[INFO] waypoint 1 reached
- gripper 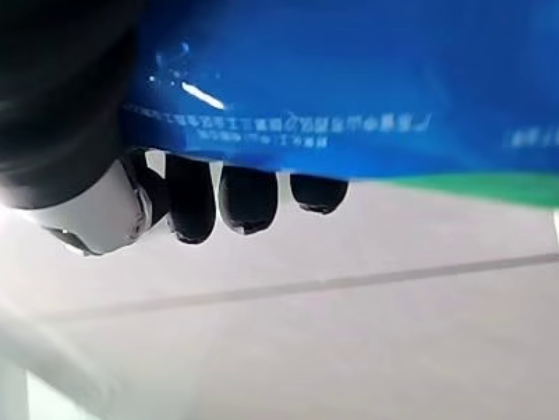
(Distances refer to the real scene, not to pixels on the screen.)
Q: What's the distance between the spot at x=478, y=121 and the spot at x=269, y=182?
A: 7.4 cm
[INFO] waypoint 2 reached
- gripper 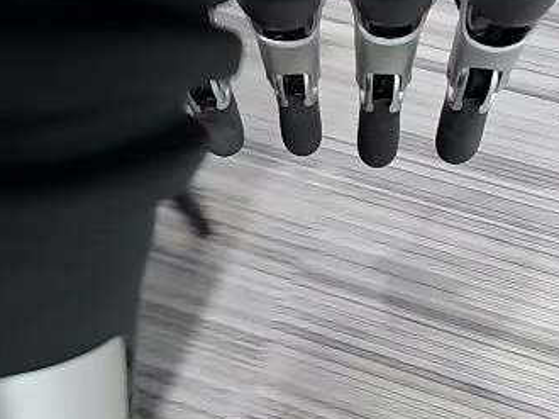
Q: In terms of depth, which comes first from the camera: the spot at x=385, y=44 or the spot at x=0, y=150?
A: the spot at x=0, y=150
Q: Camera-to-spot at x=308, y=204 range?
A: 64.5 cm
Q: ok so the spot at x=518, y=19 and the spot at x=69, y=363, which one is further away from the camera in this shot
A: the spot at x=518, y=19
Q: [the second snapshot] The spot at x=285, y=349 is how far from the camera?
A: 57.7 cm
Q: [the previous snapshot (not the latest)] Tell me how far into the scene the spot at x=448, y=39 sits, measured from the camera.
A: 6.5 cm
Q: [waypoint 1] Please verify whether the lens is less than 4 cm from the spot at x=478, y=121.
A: no
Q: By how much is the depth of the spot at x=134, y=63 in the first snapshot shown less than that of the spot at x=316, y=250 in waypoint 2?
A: 54.5 cm
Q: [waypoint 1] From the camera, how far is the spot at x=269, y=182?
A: 13.7 cm
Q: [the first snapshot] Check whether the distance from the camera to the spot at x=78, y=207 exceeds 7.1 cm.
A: yes
